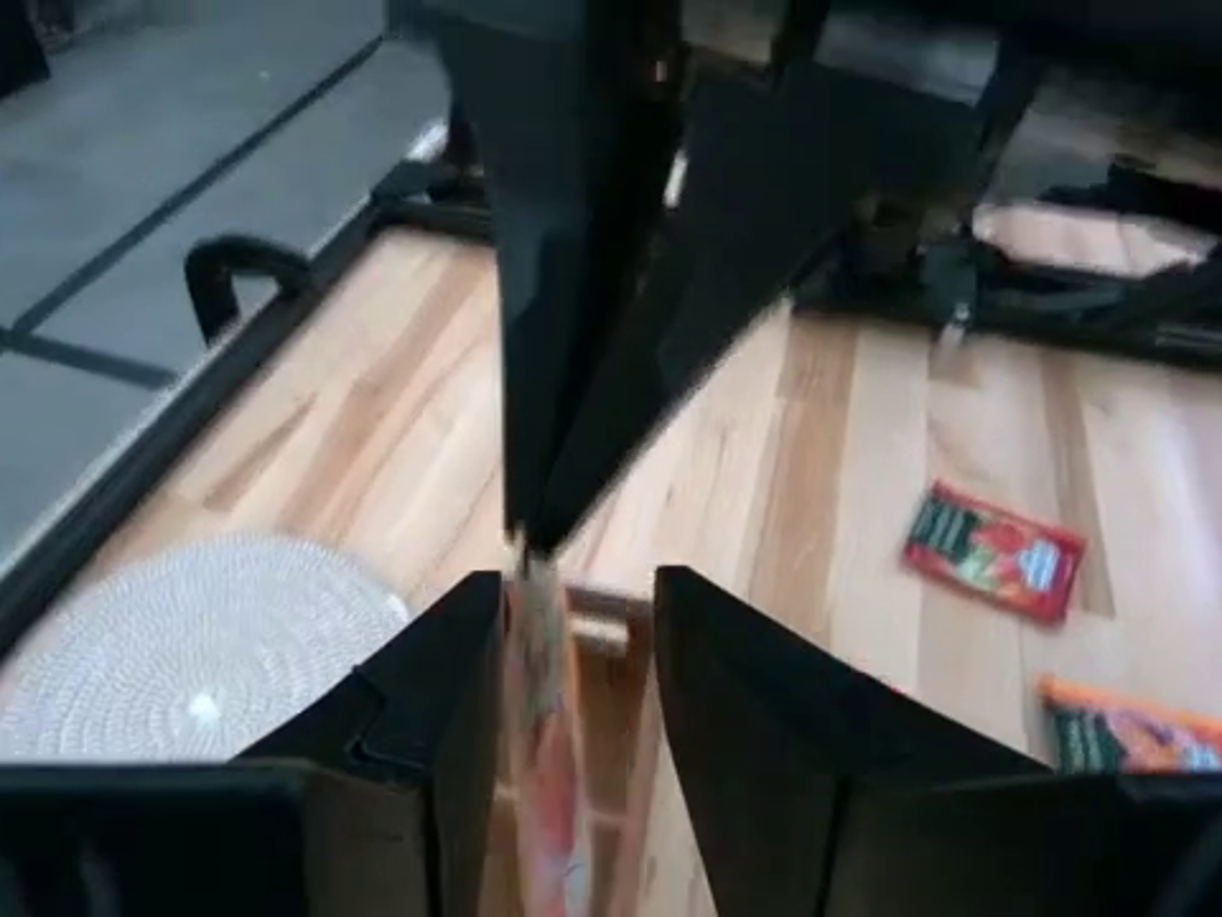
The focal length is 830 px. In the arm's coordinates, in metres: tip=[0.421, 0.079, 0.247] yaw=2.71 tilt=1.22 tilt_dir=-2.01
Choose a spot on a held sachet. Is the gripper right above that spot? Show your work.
Held sachet: pixel (543, 762)
Spot straight below the gripper: (575, 732)
Gap right in the image ≈ -0.005 m
Gap up in the image ≈ -0.007 m
Image right, in the arm's axes = (cos(yaw), sin(yaw)) = (cos(2.71), sin(2.71)) = (-0.908, 0.418)
Image up, in the arm's axes = (-sin(yaw), cos(yaw)) = (-0.418, -0.908)
Move = gap right × image right + gap up × image up = -0.005 × (-0.908, 0.418) + (-0.007) × (-0.418, -0.908) = (0.007, 0.004) m
New position = tip + move = (0.421, 0.079) + (0.007, 0.004) = (0.428, 0.083) m
Distance to move = √(0.007² + 0.004²) = 0.008 m
Lined up (within 0.02 m)? 0.008 < 0.02, so yes
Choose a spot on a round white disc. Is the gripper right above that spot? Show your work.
Round white disc: pixel (187, 648)
Spot straight below the gripper: (575, 732)
Gap right in the image ≈ -0.159 m
Gap up in the image ≈ 0.164 m
Image right, in the arm's axes = (cos(yaw), sin(yaw)) = (cos(2.71), sin(2.71)) = (-0.908, 0.418)
Image up, in the arm's axes = (-sin(yaw), cos(yaw)) = (-0.418, -0.908)
Move = gap right × image right + gap up × image up = -0.159 × (-0.908, 0.418) + 0.164 × (-0.418, -0.908) = (0.076, -0.215) m
New position = tip + move = (0.421, 0.079) + (0.076, -0.215) = (0.497, -0.136) m
Distance to move = √(0.076² + (-0.215)²) = 0.228 m
Lined up (within 0.02 m)? 0.228 ≥ 0.02, so no
